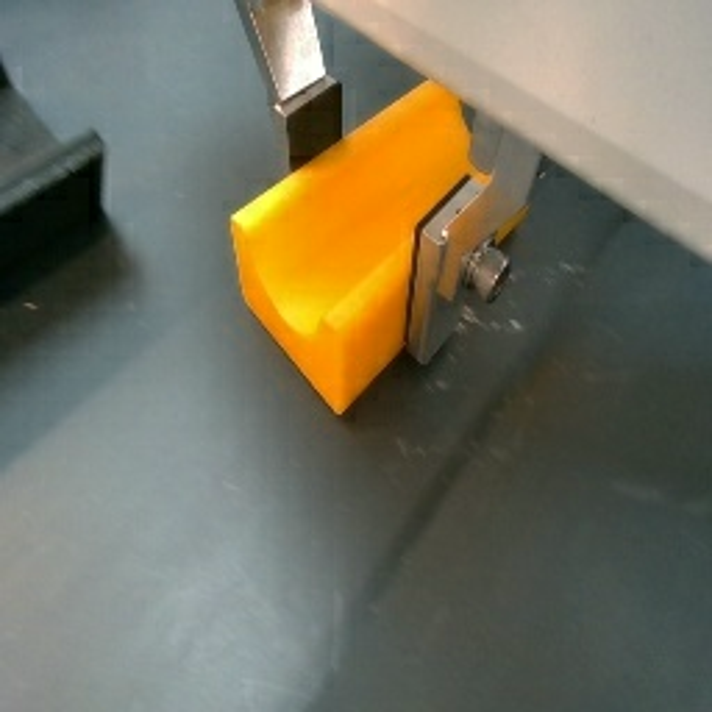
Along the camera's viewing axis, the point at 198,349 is 14.0 cm out.
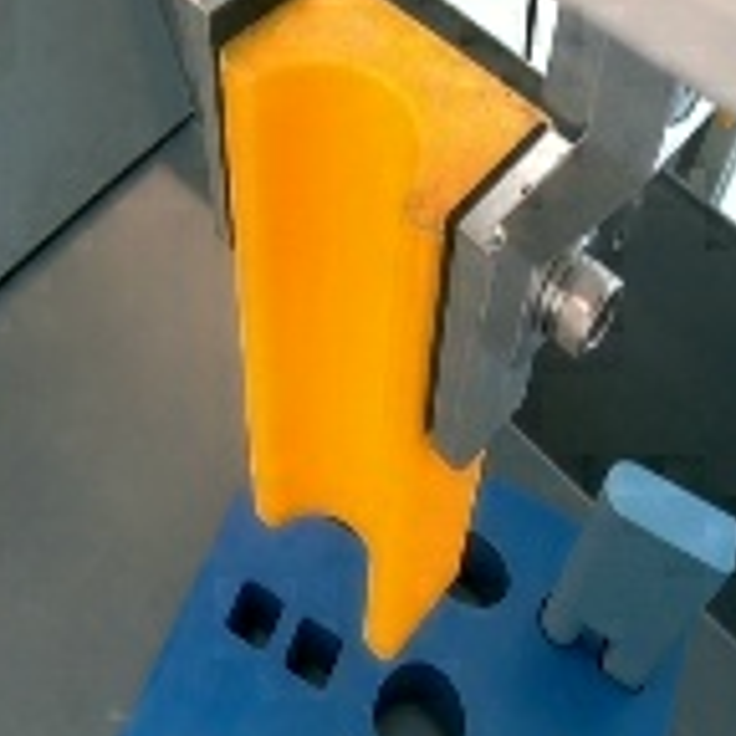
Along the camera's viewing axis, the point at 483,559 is 42.5 cm out.
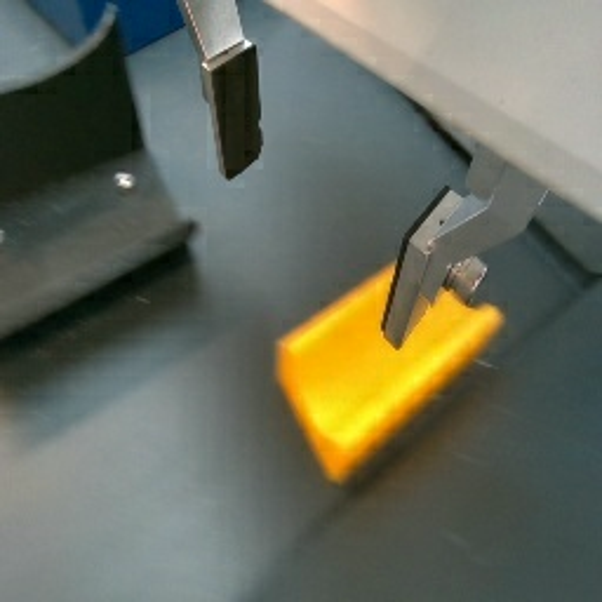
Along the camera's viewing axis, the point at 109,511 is 15.9 cm out.
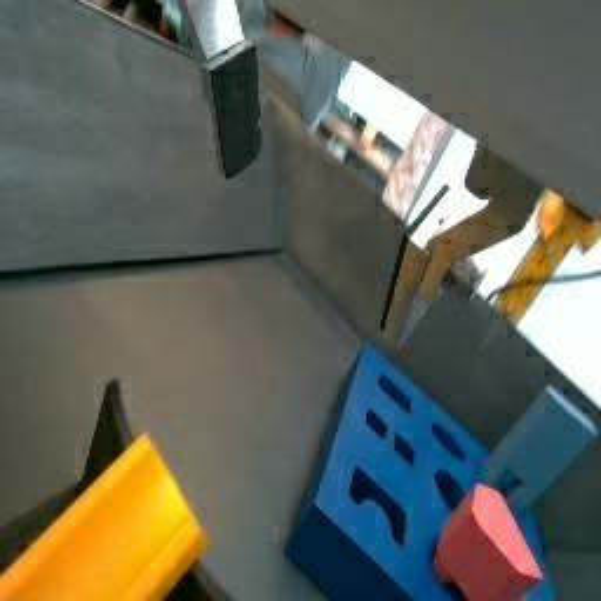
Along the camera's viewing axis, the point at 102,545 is 16.1 cm out.
